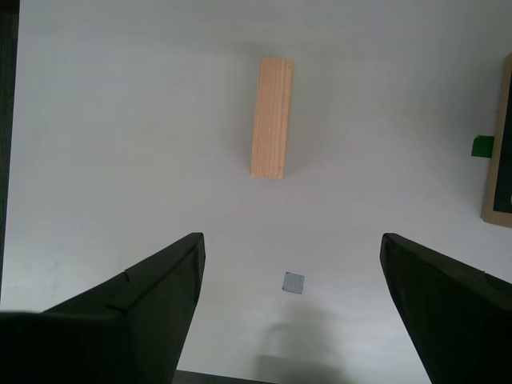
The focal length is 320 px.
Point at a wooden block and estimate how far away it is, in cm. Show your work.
Location: (276, 71)
Edges: (266, 178), (277, 58)
Apparent span = √((277 - 266)² + (178 - 58)²) = 121 px
Real span ≈ 12.2 cm
Distance = focal length × real span / apparent span = 320 × 12.2 / 121 = 32.3 cm
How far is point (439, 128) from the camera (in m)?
0.372
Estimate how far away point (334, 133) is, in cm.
38.0
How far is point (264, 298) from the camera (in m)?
0.397
